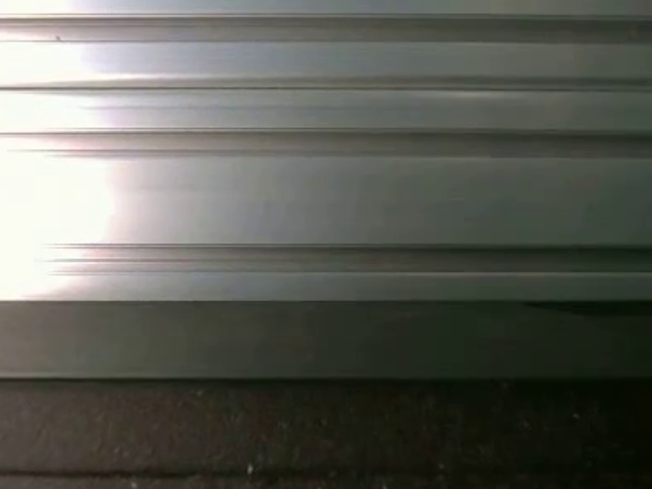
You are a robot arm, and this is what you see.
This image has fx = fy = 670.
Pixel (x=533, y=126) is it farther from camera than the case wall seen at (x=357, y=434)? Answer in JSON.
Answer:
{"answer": true}
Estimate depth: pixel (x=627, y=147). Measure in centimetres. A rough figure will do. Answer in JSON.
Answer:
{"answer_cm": 23}
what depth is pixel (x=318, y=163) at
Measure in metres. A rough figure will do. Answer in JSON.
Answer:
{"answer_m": 0.24}
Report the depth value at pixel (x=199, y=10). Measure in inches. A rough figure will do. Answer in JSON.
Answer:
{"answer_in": 9}
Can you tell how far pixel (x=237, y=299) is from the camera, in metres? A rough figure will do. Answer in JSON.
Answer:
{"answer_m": 0.24}
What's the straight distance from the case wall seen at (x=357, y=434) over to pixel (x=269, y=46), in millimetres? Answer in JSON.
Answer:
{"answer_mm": 199}
